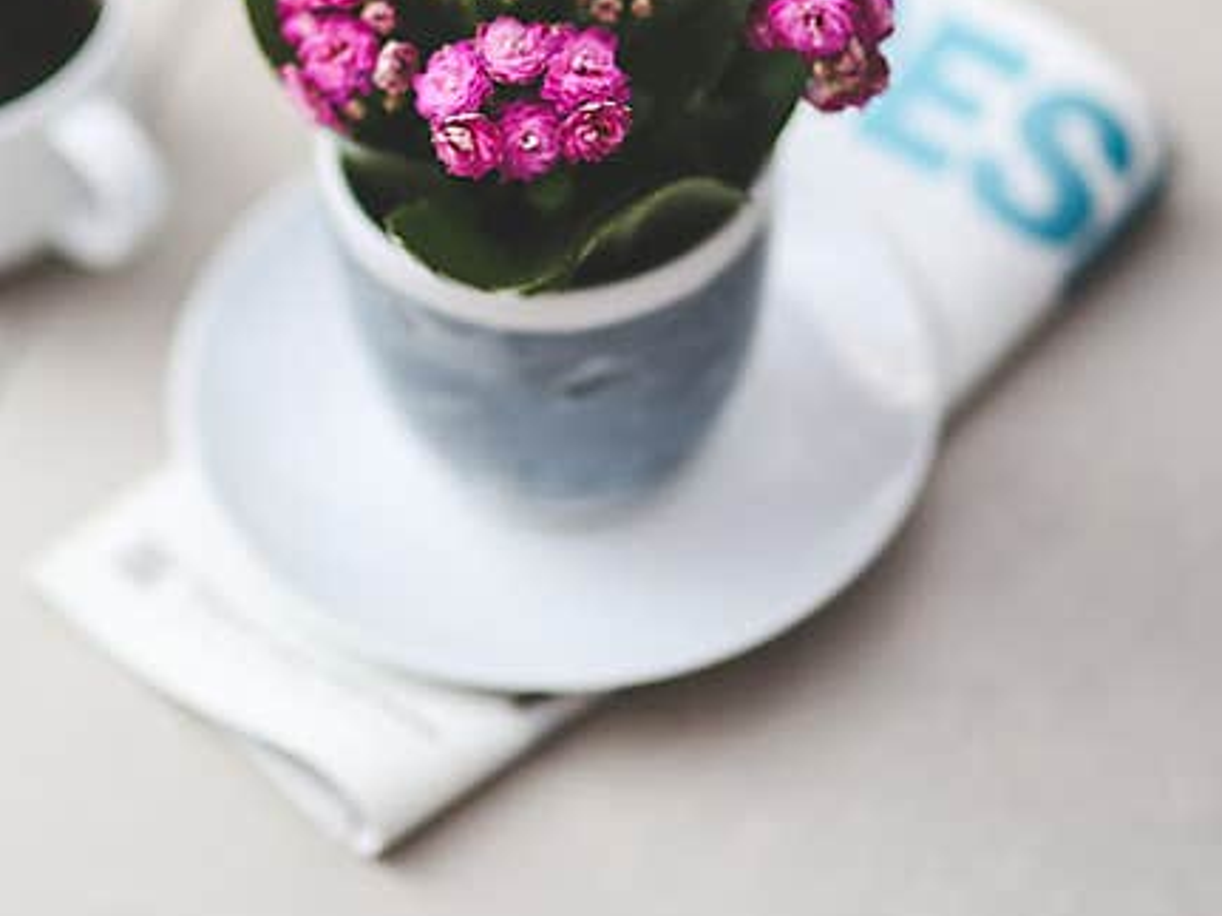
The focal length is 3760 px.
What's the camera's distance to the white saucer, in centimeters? 74.9cm
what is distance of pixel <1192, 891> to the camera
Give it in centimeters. 72.0cm
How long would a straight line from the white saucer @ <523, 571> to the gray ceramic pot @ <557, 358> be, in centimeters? 7.6cm
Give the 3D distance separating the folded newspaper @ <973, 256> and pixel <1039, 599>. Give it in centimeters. 7.5cm
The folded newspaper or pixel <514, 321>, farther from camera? the folded newspaper
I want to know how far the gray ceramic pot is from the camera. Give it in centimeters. 68.6cm
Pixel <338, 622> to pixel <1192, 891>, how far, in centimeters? 17.2cm
